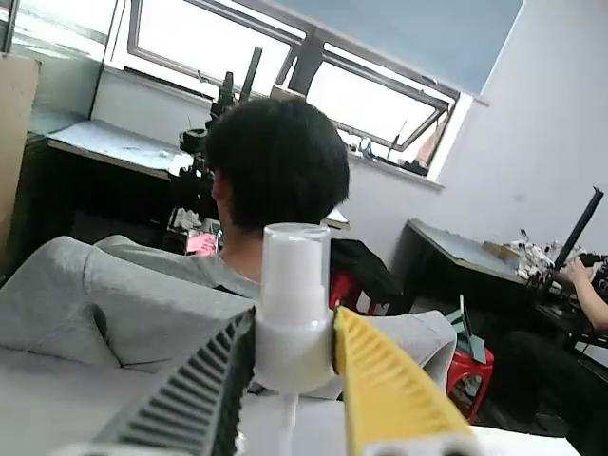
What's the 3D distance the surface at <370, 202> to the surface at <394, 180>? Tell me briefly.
Close to 0.2 metres.

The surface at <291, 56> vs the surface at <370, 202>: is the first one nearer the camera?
yep

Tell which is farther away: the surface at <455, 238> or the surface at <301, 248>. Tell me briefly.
The surface at <455, 238>, by depth.

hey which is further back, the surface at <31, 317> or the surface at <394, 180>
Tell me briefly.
The surface at <394, 180>.

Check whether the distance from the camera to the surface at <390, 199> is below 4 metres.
yep

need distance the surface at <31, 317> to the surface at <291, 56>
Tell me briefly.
2.0 metres

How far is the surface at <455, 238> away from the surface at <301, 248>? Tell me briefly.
approx 2.5 metres

